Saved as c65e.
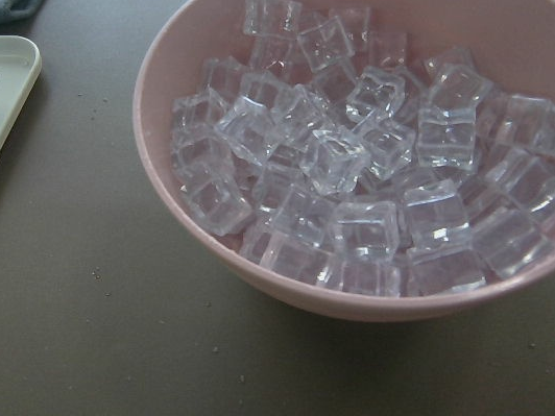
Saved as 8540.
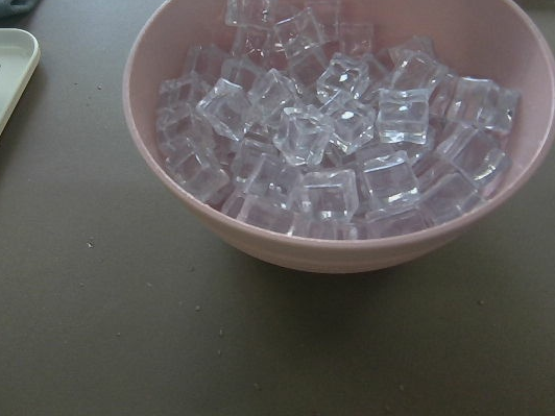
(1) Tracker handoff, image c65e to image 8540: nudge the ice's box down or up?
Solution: down
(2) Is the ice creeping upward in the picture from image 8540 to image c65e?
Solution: yes
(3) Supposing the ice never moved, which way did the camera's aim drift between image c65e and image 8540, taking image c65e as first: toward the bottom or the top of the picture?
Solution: the top
